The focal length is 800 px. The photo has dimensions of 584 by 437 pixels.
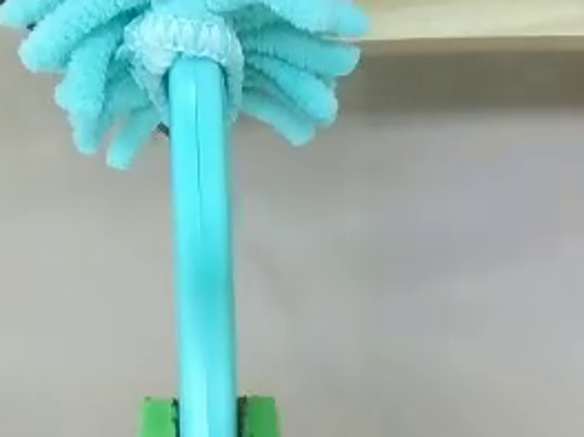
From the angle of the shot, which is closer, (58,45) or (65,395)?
(58,45)

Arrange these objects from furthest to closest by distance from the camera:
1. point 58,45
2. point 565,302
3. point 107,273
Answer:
1. point 107,273
2. point 565,302
3. point 58,45

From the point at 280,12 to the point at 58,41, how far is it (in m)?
0.04

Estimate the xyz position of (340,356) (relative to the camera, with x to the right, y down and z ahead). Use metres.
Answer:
(0.026, 0.071, 0.412)

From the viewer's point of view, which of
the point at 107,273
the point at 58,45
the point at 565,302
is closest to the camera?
the point at 58,45

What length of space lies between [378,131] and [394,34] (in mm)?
164

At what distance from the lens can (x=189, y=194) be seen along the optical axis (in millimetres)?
124

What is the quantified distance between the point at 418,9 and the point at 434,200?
0.17 m

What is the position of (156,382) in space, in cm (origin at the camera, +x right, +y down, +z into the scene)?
(-7.2, 8.9, 42.3)

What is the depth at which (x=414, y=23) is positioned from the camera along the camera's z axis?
0.854ft

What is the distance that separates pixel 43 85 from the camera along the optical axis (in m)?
0.45

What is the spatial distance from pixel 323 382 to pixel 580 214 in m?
0.16

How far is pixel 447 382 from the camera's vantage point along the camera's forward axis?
15.91 inches

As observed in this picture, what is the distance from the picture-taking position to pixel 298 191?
1.390 ft

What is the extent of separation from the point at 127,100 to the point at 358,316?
0.957 ft

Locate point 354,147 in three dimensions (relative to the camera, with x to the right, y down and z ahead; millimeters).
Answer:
(33, -37, 423)

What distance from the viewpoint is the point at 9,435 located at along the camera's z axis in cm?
42.9

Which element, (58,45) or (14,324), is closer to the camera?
(58,45)

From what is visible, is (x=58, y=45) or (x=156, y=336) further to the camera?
(x=156, y=336)

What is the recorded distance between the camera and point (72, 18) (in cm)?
12.5

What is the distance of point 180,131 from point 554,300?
32.3cm

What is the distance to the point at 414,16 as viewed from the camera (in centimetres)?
26.1

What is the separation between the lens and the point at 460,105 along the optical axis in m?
0.42
